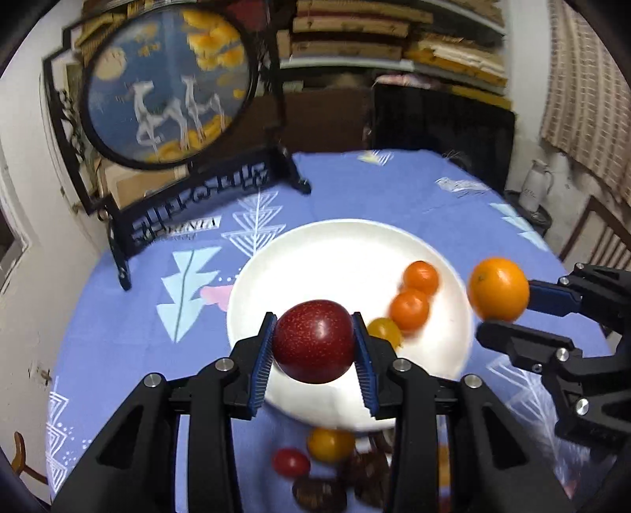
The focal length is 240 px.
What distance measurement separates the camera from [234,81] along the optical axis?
0.312 metres

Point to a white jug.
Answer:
[534, 186]

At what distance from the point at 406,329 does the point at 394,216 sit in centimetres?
22.9

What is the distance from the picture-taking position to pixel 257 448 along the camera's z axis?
0.527 feet

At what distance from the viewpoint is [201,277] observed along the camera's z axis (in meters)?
0.312

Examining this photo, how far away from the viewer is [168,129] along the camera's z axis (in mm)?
296

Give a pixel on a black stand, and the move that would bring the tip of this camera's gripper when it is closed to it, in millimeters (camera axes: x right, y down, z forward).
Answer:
(166, 91), offset (-224, -293, 124)

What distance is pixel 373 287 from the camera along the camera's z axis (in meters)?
0.278

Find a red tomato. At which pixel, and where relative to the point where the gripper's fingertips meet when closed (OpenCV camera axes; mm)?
(291, 463), offset (-16, 120, 5)

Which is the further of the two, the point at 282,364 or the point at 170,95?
the point at 170,95

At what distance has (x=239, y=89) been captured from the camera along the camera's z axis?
0.327m

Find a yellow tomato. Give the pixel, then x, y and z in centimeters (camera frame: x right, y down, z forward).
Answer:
[385, 332], at (6.4, 6.4, 20.1)

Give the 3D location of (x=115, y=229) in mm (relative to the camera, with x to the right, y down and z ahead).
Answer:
(-324, -50, 300)

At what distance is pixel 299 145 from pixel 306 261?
3.101 ft

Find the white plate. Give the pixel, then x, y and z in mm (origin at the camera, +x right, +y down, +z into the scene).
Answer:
[335, 253], at (31, -8, 317)

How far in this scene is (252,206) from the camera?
0.439 m

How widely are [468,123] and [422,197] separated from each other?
997 mm

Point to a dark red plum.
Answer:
(314,341)

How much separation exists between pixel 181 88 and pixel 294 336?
0.398 metres

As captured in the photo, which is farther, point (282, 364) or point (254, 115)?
point (254, 115)

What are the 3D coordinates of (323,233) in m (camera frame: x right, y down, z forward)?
(0.015, -0.034, 0.321)

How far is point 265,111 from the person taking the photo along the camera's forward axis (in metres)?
0.955

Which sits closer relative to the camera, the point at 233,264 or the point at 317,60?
the point at 233,264
